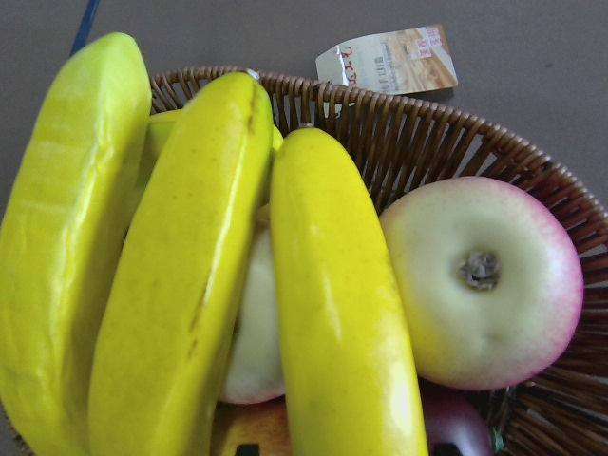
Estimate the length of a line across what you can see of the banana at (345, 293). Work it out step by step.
Actual size ≈ 3.7 cm
Edge pixels: (278, 302), (396, 287)
Size in the image = sqrt((396 - 278)^2 + (302 - 287)^2) = 119 px
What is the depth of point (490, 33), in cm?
23.6
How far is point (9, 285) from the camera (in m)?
0.148
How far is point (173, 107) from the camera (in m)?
0.236
